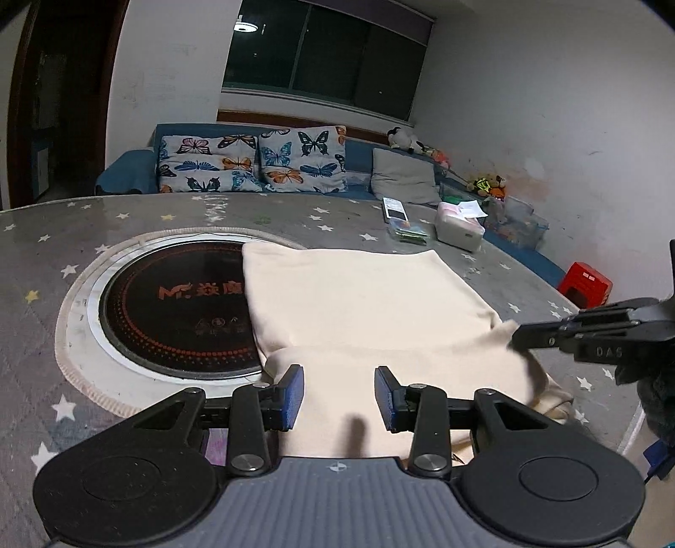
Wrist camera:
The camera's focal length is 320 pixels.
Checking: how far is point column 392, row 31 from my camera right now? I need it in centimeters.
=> 234.0cm
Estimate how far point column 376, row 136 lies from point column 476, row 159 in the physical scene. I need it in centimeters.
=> 91.9cm
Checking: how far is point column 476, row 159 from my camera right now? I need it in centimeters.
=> 239.6cm
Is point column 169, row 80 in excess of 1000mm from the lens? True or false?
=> True
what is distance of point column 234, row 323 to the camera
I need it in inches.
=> 10.5in
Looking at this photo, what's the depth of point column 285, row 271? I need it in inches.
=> 13.6in
